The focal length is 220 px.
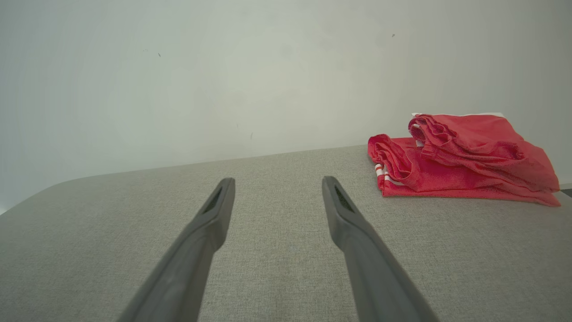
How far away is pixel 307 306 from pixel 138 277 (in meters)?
0.187

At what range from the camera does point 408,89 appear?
1.792 feet

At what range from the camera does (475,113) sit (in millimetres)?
557

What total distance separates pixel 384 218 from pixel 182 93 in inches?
22.97

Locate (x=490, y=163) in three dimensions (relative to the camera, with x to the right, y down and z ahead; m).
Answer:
(0.248, -0.017, 0.255)

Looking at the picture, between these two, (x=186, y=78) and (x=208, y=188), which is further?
(x=186, y=78)

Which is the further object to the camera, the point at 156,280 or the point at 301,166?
the point at 301,166

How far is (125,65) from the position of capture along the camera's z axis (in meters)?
0.566

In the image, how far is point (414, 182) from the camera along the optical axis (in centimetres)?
27.9

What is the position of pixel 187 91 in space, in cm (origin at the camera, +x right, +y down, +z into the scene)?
(-26.4, -23.2, 58.6)

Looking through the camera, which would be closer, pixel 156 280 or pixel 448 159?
pixel 156 280

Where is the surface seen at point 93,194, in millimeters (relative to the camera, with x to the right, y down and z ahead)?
(-382, 33, 427)

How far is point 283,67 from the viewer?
54.4cm

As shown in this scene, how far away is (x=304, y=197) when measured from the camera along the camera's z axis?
0.317 m

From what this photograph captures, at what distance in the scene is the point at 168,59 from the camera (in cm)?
55.2

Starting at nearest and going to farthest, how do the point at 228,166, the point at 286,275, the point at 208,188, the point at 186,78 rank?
1. the point at 286,275
2. the point at 208,188
3. the point at 228,166
4. the point at 186,78

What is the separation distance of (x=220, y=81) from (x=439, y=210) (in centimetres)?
55.2

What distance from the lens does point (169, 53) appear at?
54.7 centimetres

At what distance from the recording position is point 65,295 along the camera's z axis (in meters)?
0.230

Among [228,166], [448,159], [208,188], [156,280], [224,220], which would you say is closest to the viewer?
[156,280]

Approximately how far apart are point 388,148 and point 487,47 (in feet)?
1.402

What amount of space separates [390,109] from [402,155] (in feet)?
1.029

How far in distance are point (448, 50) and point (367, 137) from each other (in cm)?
26.8
